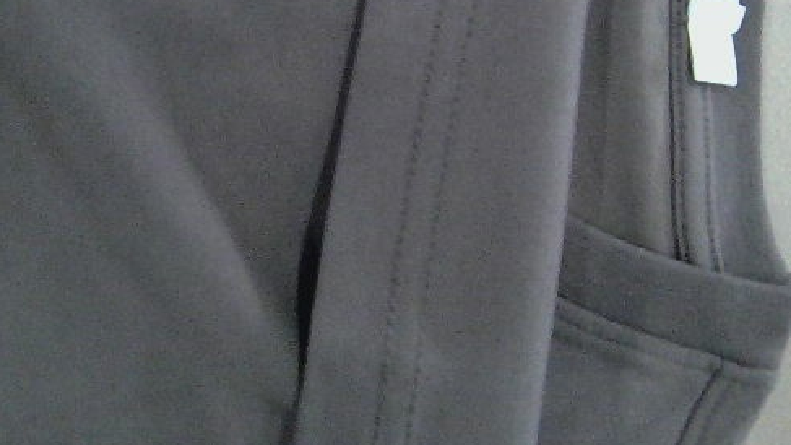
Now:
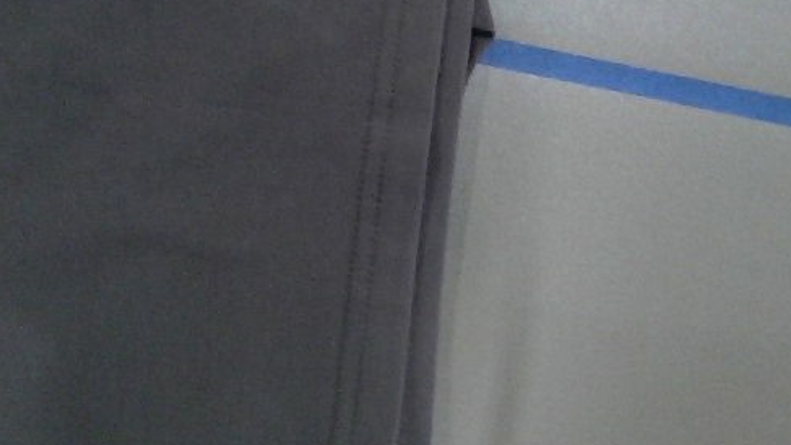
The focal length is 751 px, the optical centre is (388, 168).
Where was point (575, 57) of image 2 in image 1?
out of view
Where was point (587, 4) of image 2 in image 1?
out of view
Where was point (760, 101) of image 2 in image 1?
out of view
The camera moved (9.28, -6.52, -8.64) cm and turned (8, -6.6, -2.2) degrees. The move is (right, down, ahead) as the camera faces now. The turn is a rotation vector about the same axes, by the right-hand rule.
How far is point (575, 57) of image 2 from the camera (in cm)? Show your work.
Same point in image 1: out of view, so can't triangulate
Estimated depth: about 26.0 cm
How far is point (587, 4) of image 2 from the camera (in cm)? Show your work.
Same point in image 1: out of view, so can't triangulate
Estimated depth: about 26.2 cm
